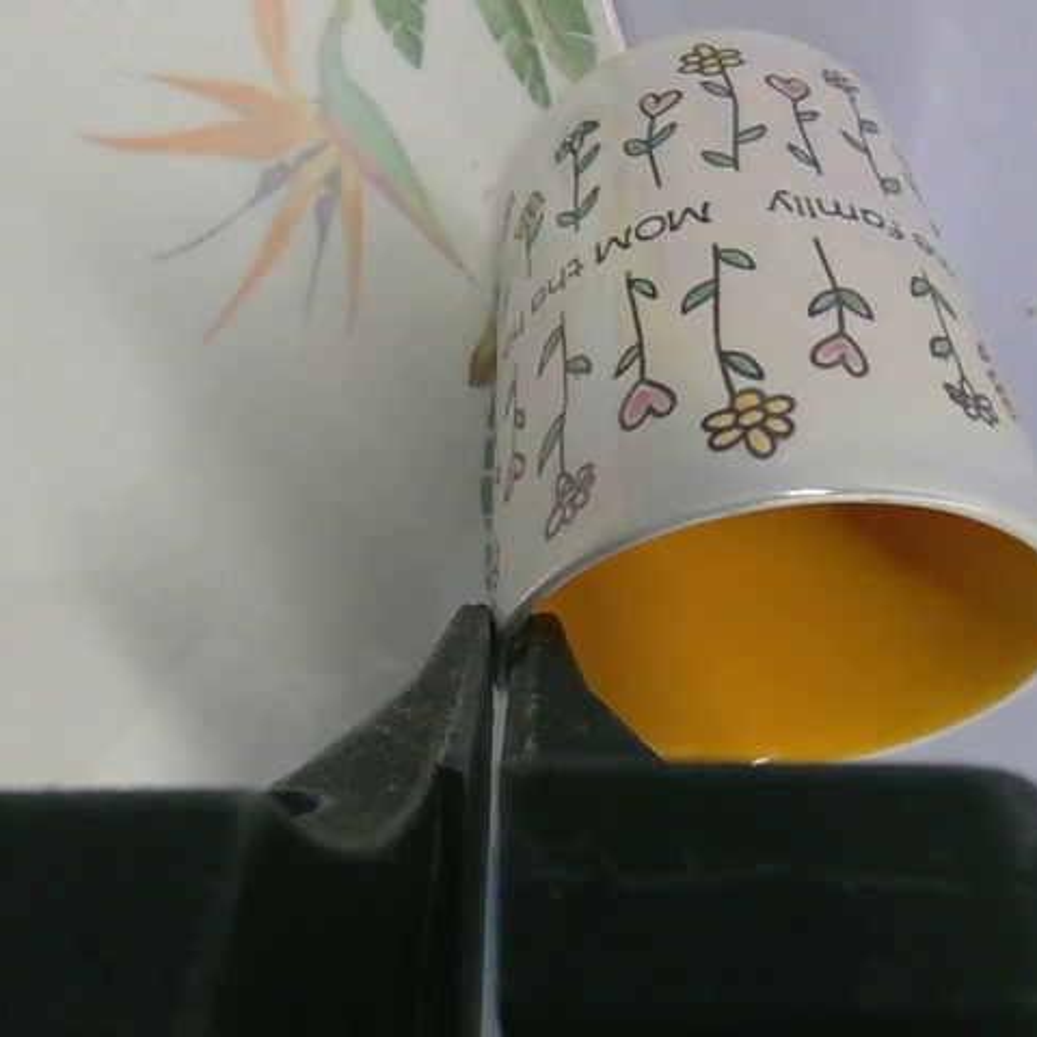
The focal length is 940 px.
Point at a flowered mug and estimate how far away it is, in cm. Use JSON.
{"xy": [711, 485], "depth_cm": 11.3}
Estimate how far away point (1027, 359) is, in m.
0.212
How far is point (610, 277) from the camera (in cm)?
13.9
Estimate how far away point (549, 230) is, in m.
0.156
